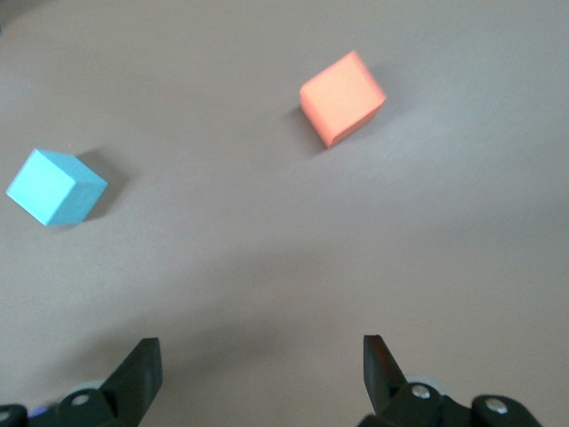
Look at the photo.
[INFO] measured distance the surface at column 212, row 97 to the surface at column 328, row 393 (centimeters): 38.1
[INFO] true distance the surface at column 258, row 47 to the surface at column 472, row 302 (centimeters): 38.5
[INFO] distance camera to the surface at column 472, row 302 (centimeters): 39.1
